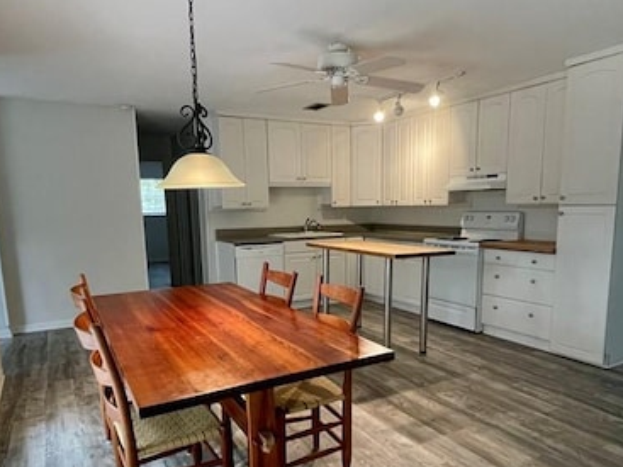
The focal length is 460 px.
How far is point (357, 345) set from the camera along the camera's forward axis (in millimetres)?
1807

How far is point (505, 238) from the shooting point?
15.3 feet

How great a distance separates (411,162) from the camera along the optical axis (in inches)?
219

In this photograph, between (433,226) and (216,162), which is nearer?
(216,162)

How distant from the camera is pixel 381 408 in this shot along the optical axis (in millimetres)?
2854

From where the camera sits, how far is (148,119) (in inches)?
236

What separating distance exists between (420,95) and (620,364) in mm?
3013

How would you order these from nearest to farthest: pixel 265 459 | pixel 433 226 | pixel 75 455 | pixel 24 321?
pixel 265 459
pixel 75 455
pixel 24 321
pixel 433 226

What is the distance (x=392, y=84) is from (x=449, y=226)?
282 centimetres

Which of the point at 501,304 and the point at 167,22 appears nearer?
the point at 167,22

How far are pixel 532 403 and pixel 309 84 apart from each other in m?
3.12

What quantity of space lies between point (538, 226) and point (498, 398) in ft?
7.26

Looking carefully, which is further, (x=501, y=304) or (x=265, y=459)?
(x=501, y=304)

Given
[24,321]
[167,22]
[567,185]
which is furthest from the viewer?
[24,321]

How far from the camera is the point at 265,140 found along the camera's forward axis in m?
5.73

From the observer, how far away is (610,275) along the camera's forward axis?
11.1ft

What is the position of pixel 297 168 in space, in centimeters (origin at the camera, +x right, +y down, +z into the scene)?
(-16, -79, 597)

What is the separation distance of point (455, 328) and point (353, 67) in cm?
295

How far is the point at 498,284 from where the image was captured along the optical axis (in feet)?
14.1

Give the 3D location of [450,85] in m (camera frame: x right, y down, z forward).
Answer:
(1.28, -1.32, 4.35)

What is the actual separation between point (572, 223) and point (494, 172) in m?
1.10

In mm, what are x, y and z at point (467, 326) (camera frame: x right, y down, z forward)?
(1602, 973, 4582)

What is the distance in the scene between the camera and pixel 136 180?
5167 mm
